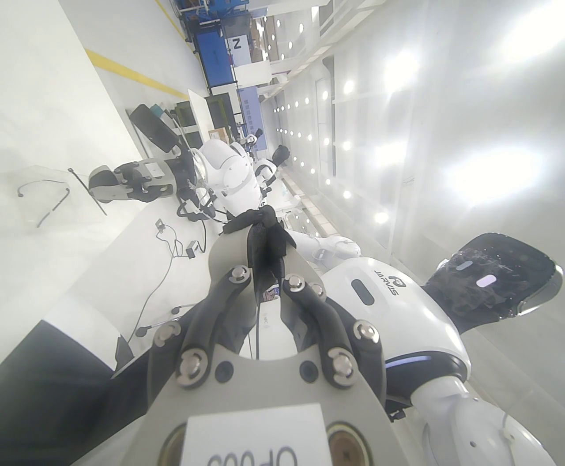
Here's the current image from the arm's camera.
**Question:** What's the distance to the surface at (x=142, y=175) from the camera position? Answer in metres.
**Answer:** 0.336 m

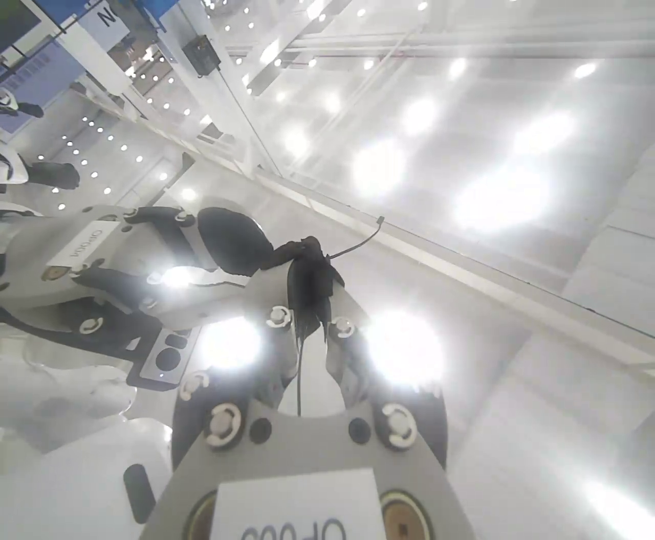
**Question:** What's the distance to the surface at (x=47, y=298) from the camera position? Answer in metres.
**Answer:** 0.105 m

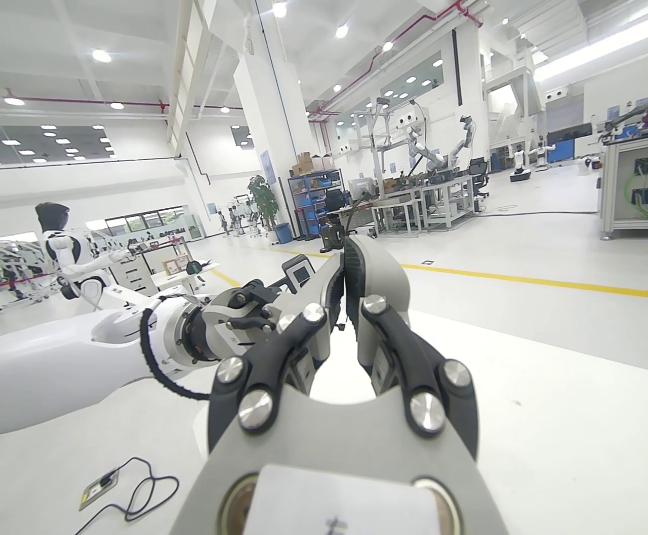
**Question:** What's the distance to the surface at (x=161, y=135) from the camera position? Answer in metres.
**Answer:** 6.590 m

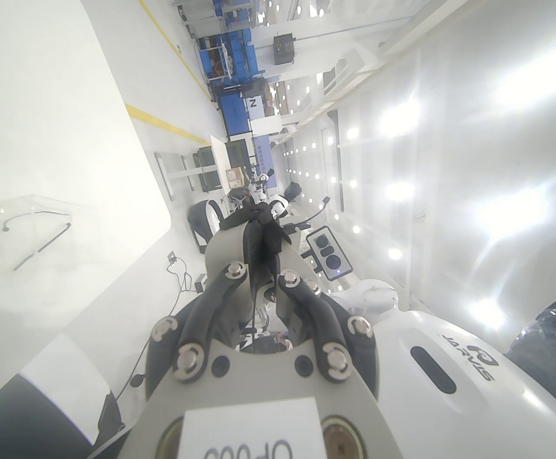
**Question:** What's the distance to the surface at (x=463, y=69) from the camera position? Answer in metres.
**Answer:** 2.936 m

